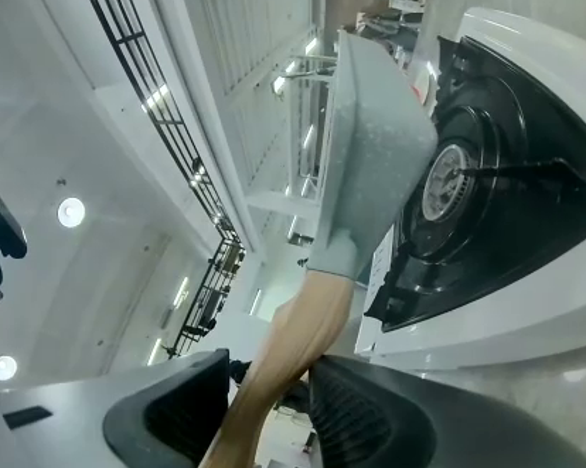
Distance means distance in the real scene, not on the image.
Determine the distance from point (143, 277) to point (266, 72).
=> 20ft
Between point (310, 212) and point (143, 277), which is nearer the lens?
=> Point (310, 212)
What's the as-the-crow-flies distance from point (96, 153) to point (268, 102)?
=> 12ft
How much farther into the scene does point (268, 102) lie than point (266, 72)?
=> 2ft
